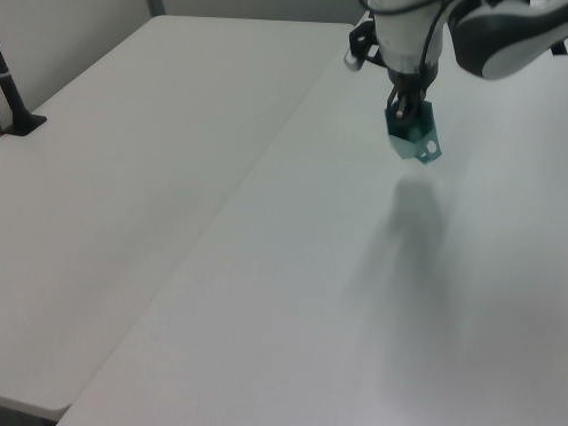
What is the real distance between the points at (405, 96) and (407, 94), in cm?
0.4
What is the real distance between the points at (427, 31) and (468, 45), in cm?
8.1
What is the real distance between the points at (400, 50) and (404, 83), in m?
0.09
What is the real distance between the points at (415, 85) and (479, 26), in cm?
20.1
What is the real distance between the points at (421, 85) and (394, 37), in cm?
13.1
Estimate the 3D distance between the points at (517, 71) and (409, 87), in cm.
19.8
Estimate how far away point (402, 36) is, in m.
0.86
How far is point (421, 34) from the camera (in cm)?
87.0
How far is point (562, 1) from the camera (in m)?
0.79
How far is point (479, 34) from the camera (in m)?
0.80
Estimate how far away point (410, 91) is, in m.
1.00
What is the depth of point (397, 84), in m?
1.00
